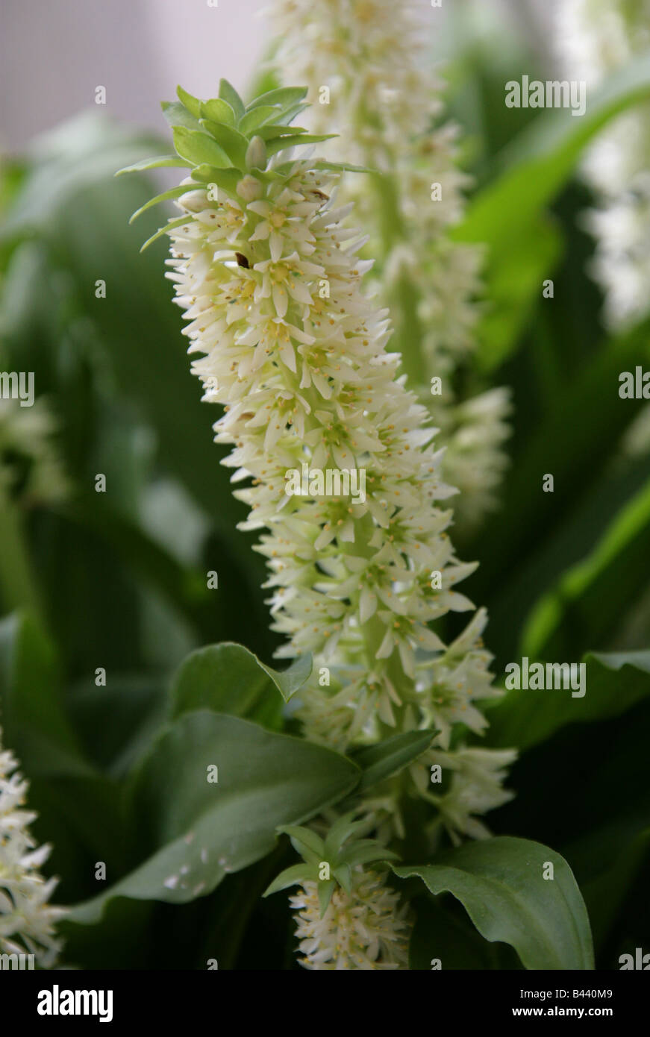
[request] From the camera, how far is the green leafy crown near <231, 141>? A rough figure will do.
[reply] 483 millimeters
